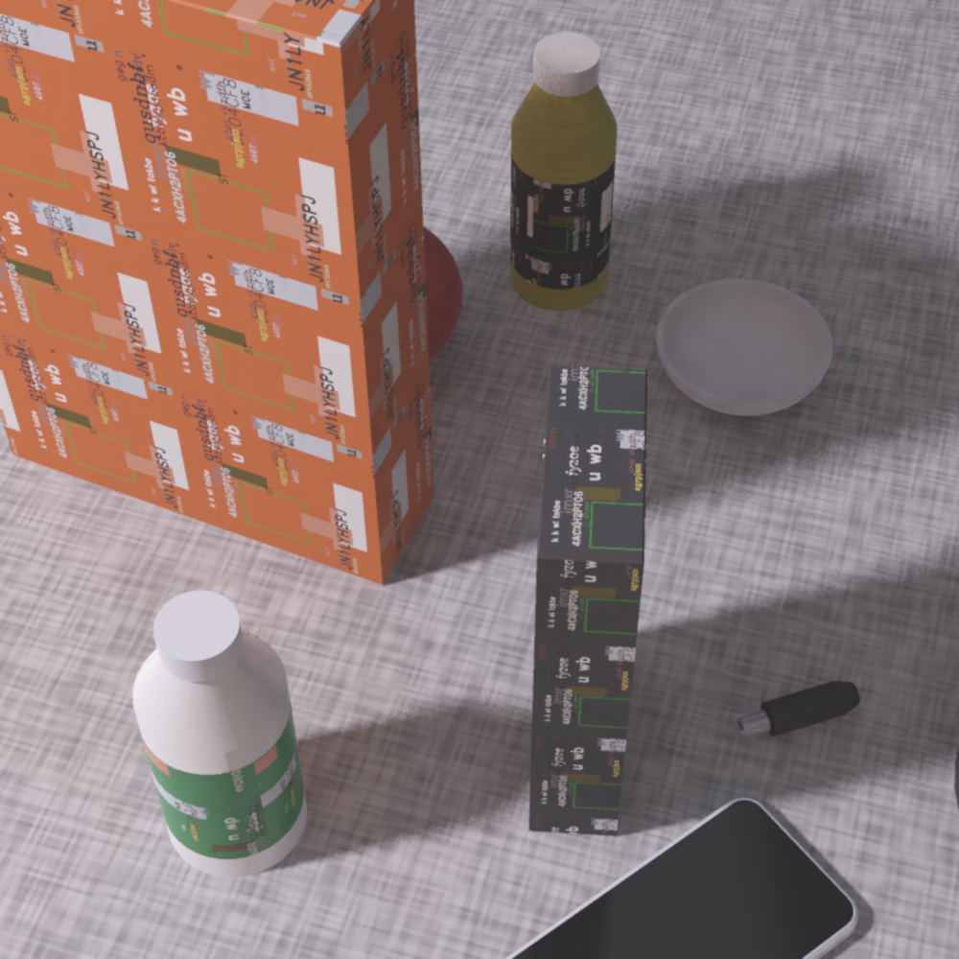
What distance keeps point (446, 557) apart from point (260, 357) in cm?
14.7

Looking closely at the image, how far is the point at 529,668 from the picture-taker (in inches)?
31.11

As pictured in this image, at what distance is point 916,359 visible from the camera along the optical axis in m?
0.904

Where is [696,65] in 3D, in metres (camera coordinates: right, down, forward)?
(0.124, -0.236, 1.051)

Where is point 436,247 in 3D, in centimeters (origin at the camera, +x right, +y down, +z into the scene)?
(-2.0, -10.9, 86.7)

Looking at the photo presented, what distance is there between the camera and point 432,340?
0.866m

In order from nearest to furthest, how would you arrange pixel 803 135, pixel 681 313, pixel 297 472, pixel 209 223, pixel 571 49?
pixel 209 223
pixel 297 472
pixel 571 49
pixel 681 313
pixel 803 135

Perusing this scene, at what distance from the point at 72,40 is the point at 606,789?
339 millimetres

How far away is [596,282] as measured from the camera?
922 mm

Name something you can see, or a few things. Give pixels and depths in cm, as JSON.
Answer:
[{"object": "bottle", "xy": [562, 178], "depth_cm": 86.0}, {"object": "box", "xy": [587, 596], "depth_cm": 61.4}]

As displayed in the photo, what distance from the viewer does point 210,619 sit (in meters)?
0.646

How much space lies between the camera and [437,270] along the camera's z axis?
85.9 centimetres

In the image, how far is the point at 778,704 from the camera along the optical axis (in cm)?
76.1

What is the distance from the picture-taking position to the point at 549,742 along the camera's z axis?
687 mm

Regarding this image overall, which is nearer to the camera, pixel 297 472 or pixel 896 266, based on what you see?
pixel 297 472

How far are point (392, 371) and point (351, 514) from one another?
0.077 m

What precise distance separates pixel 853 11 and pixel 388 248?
1.644 ft
